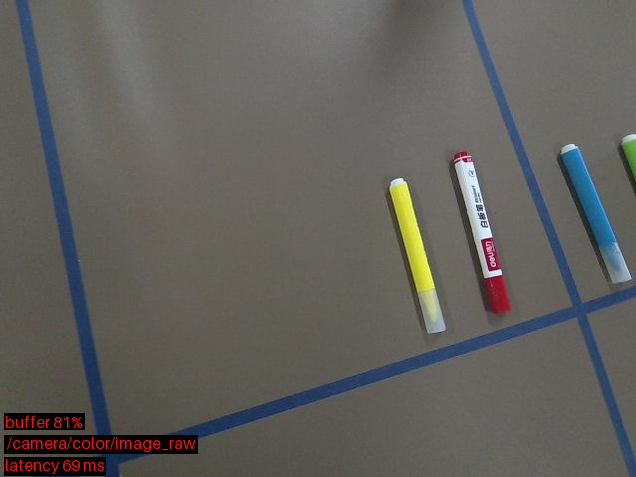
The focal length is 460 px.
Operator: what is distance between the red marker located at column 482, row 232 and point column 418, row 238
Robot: 57 millimetres
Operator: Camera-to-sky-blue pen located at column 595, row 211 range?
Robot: 419 millimetres
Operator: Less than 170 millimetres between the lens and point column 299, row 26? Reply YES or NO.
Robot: NO
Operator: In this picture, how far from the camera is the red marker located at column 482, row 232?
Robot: 396 millimetres
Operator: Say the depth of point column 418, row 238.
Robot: 389 millimetres
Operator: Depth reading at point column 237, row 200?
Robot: 384 millimetres
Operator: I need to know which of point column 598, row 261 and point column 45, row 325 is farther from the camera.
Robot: Point column 598, row 261
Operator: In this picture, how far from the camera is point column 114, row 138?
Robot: 378 millimetres
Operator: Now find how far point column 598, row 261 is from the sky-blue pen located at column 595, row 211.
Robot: 47 millimetres
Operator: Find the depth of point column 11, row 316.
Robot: 343 millimetres
